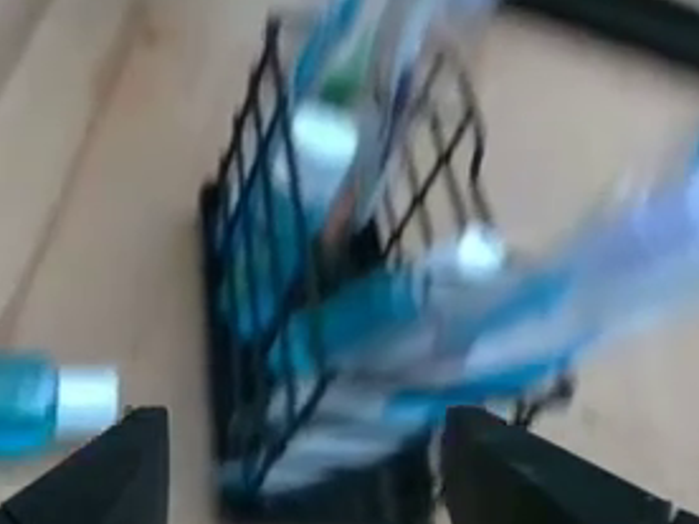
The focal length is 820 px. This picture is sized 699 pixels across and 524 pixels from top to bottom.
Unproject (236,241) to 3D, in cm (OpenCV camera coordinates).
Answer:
(-4.4, -0.8, 30.9)

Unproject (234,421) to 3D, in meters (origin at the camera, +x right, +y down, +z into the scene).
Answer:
(-0.041, 0.056, 0.281)

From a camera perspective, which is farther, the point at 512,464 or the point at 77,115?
the point at 77,115

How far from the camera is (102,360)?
0.293 m

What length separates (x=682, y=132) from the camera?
0.549 m

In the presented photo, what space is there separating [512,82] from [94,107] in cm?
26.3

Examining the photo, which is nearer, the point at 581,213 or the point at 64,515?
the point at 64,515

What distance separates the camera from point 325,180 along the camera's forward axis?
0.265m

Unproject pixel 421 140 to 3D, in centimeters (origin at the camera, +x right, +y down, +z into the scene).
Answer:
(3.6, -6.4, 44.8)

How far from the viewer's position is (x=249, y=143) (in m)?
0.322

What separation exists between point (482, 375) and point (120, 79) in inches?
10.30

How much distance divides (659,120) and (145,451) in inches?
20.64

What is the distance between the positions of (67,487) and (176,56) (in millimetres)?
374

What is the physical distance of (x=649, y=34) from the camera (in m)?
0.592

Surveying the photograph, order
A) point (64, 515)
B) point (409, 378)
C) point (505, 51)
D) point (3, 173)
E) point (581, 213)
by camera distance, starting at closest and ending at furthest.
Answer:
1. point (64, 515)
2. point (409, 378)
3. point (3, 173)
4. point (581, 213)
5. point (505, 51)

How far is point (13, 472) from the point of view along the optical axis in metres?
0.255

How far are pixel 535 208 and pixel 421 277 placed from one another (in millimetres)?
225

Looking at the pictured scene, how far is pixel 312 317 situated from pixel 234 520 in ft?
0.277

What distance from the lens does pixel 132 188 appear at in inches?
13.90

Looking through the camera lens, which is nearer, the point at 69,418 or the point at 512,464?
the point at 512,464

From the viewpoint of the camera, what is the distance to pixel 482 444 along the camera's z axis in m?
0.095

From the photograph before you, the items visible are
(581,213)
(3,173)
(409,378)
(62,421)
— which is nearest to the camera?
(409,378)

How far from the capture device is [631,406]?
1.249ft
